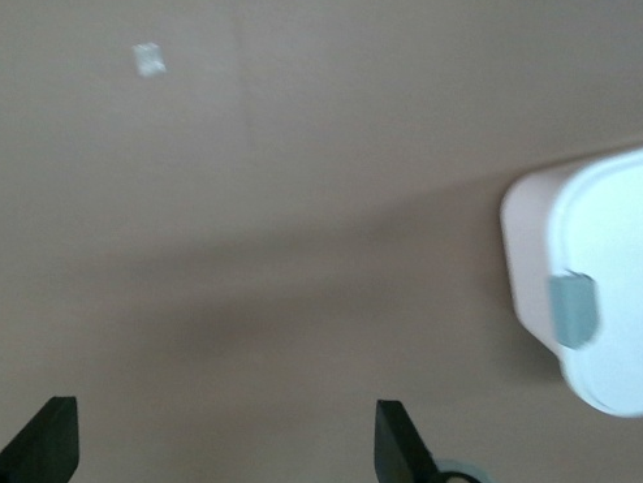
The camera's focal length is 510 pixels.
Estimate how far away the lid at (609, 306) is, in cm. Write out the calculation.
Real size: about 22.6 cm
Endpoints: (609, 158), (609, 412)
Size in the image = 412 - 158 = 254 px
Distance = focal length * real size / size in the image = 510 * 22.6 / 254 = 45.4 cm
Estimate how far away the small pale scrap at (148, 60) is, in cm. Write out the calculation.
Real size: about 3.2 cm
Endpoints: (144, 44), (153, 75)
Size in the image = sqrt((153 - 144)^2 + (75 - 44)^2) = 32 px
Distance = focal length * real size / size in the image = 510 * 3.2 / 32 = 51.0 cm
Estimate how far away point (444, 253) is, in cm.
56.9
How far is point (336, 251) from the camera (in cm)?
56.3
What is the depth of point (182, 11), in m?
0.51
